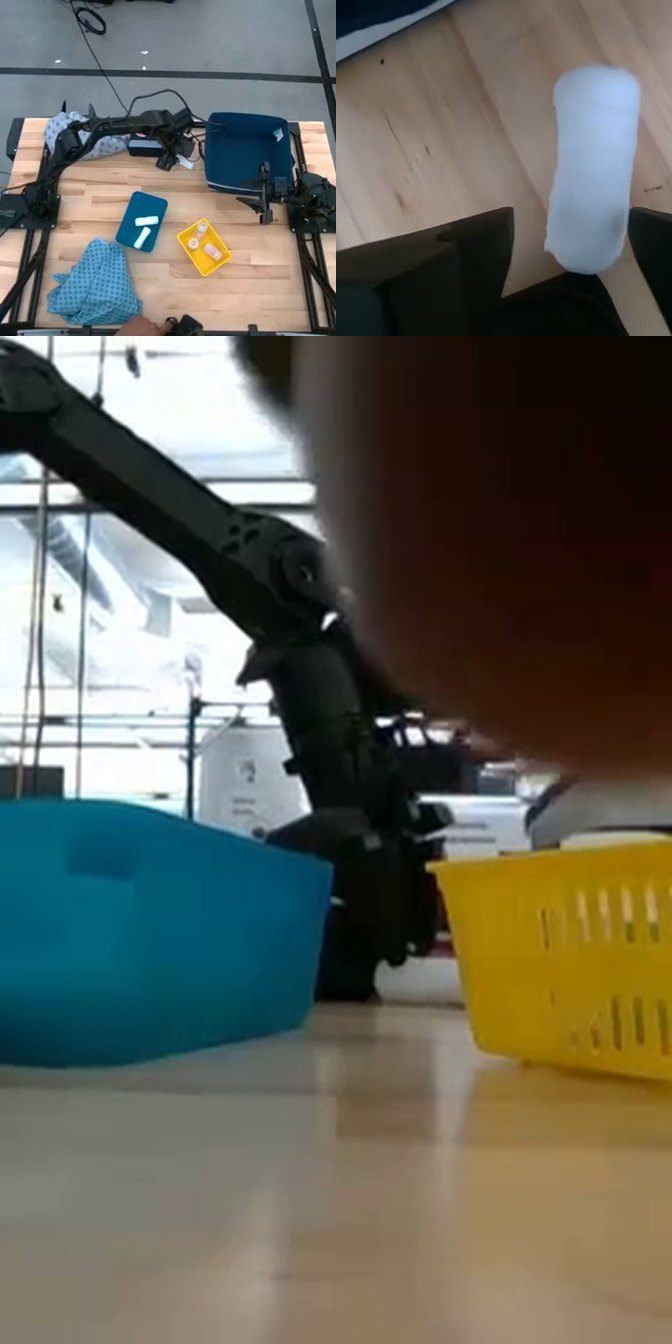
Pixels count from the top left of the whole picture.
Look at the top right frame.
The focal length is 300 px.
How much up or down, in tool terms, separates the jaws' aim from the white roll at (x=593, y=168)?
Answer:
0.7 inches up
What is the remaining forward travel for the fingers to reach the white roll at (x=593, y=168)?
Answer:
0.3 inches
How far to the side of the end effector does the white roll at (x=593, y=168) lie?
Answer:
0.3 inches to the right
